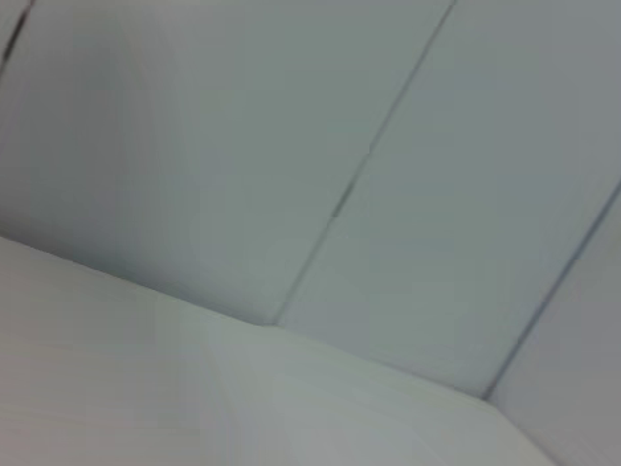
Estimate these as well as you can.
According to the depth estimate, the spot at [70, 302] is 71.9 centimetres from the camera.
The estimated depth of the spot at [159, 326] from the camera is 77.4 centimetres.
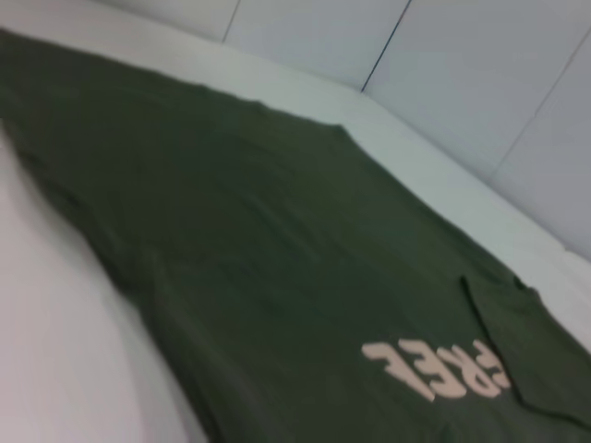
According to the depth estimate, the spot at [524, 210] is 99.5 centimetres from the camera.
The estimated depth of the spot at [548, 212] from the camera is 96.2 centimetres.
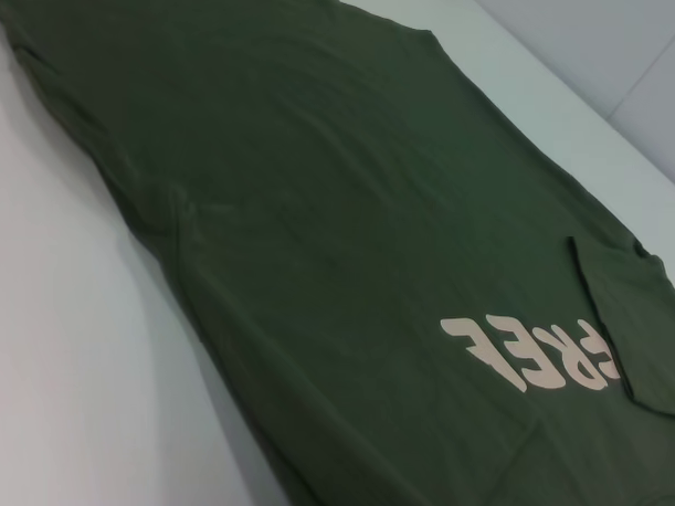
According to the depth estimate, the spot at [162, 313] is 27.8 centimetres from the camera.
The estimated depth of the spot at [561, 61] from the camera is 107.1 centimetres.
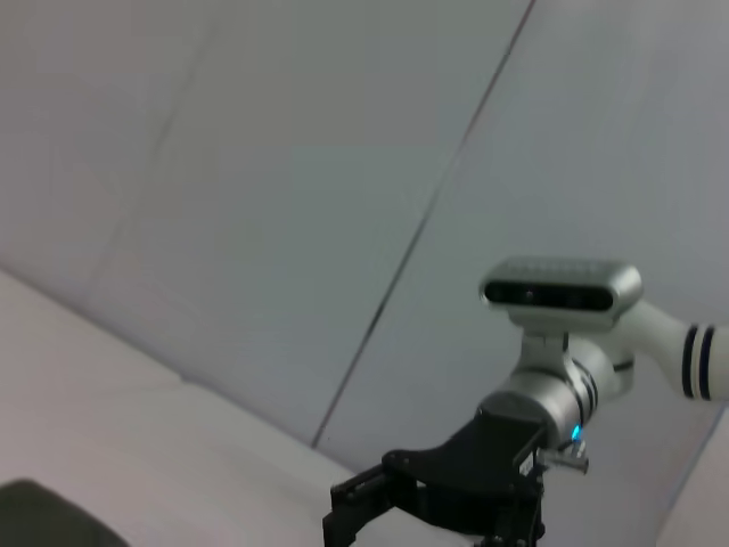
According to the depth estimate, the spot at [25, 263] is 100.4 centimetres from the camera.
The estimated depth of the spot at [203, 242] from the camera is 93.5 centimetres.
